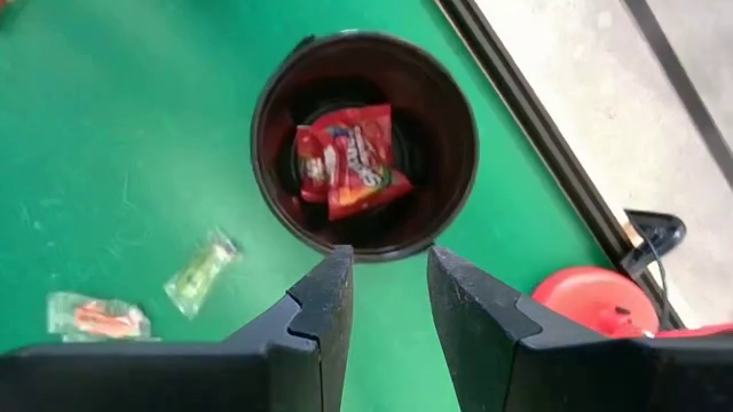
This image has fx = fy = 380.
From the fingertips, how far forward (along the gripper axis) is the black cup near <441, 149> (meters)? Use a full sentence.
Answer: The forward distance from the fingertips along the gripper's pointing direction to the black cup near <441, 149> is 0.192 m.
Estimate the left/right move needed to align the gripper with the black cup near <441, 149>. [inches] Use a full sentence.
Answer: Measured left/right from the fingertips, the black cup near <441, 149> sits 1.9 in to the right.
